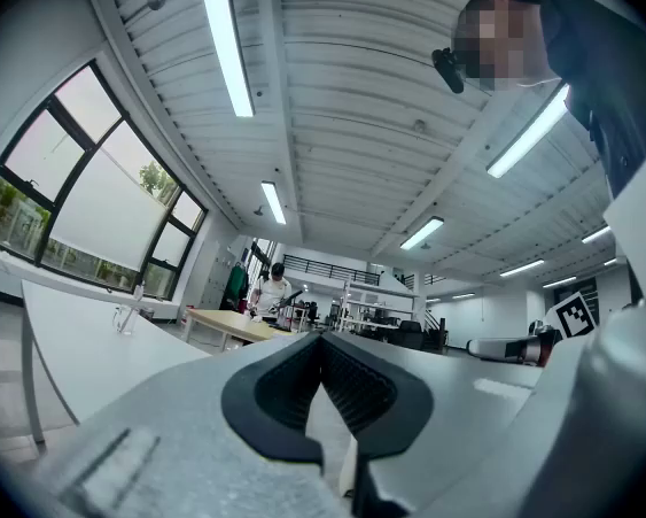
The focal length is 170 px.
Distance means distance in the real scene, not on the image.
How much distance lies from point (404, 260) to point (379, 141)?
3614 mm

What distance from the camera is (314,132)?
66.20 inches

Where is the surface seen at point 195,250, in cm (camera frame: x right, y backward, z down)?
(-274.2, -320.9, -14.2)

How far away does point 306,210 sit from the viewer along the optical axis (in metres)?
3.410

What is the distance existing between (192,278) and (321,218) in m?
2.990

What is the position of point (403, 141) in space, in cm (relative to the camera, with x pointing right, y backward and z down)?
(88.6, -155.5, -125.9)

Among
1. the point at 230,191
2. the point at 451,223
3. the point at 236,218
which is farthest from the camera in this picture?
the point at 236,218

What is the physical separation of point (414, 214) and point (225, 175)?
3335mm

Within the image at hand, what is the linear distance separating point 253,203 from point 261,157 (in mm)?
1536

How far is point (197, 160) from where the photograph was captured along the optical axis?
2.339m

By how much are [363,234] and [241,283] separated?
131.06 inches

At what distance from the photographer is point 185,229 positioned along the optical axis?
2.972 meters

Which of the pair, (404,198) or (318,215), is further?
(318,215)

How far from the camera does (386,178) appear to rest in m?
2.158

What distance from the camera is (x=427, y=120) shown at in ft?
4.068

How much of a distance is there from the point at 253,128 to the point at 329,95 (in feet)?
3.428

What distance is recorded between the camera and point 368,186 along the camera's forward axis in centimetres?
239.7

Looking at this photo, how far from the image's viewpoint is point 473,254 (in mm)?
3103

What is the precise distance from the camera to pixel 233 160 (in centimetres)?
229.6

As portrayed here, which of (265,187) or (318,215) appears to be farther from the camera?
(318,215)

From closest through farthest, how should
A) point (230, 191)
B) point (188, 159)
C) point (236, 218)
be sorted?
point (188, 159)
point (230, 191)
point (236, 218)

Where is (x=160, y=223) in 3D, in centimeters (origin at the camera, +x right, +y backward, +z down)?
(-290.8, -233.9, -59.5)

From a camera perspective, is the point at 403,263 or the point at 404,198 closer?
the point at 404,198
